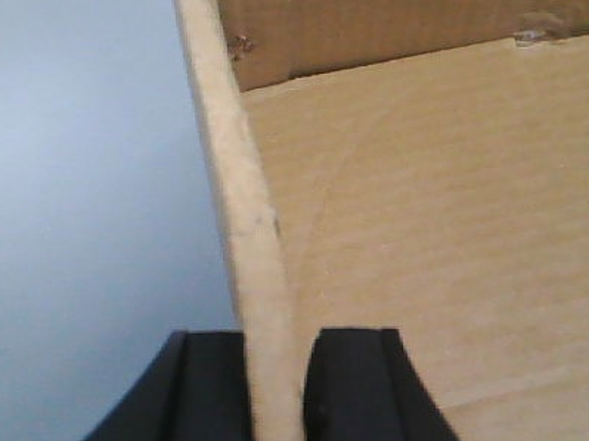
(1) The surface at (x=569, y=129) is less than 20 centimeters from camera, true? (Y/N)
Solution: N.
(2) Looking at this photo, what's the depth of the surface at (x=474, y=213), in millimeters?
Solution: 307 millimeters.
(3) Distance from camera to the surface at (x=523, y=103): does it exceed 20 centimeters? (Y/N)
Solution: Y.
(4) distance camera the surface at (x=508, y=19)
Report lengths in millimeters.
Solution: 327 millimeters.
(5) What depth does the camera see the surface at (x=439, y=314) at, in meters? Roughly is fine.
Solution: 0.29 meters.
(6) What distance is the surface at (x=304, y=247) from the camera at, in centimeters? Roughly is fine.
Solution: 30 centimeters.
